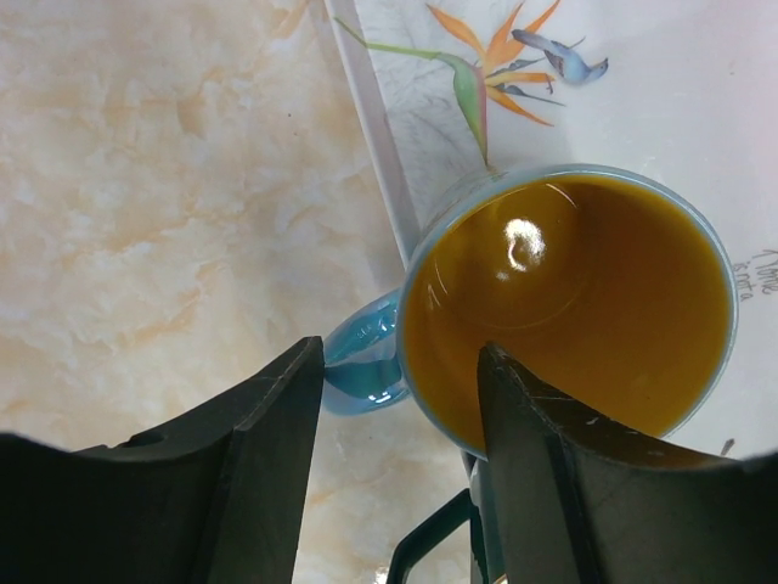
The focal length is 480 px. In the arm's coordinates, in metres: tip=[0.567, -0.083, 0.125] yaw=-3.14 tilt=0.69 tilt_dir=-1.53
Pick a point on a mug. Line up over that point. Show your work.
Mug: at (368, 376)
Spot straight below the gripper: (398, 353)
Offset right in the image ~ -0.009 m
Offset up in the image ~ -0.007 m
Image right, in the arm's axes = (cos(yaw), sin(yaw)) = (cos(-3.14), sin(-3.14)) = (-1.000, -0.002)
Image up, in the arm's axes = (-sin(yaw), cos(yaw)) = (0.002, -1.000)
Move = offset right * image right + offset up * image up = -0.009 * (-1.000, -0.002) + (-0.007) * (0.002, -1.000) = (0.009, 0.007) m
Target = tip + move = (0.567, -0.083) + (0.009, 0.007) = (0.576, -0.076) m
Distance to move = sqrt(0.009**2 + 0.007**2) = 0.011 m
Already lined up (within 0.02 m)? 0.011 < 0.02, so yes
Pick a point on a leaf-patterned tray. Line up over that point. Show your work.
Leaf-patterned tray: at (652, 88)
Spot straight below the gripper: (398, 353)
Offset right in the image ~ 0.110 m
Offset up in the image ~ 0.098 m
Image right, in the arm's axes = (cos(yaw), sin(yaw)) = (cos(-3.14), sin(-3.14)) = (-1.000, -0.002)
Image up, in the arm's axes = (-sin(yaw), cos(yaw)) = (0.002, -1.000)
Move = offset right * image right + offset up * image up = 0.110 * (-1.000, -0.002) + 0.098 * (0.002, -1.000) = (-0.110, -0.098) m
Target = tip + move = (0.567, -0.083) + (-0.110, -0.098) = (0.457, -0.181) m
Distance to move = sqrt((-0.110)**2 + (-0.098)**2) = 0.147 m
Already lined up (within 0.02 m)? 0.147 >= 0.02, so no
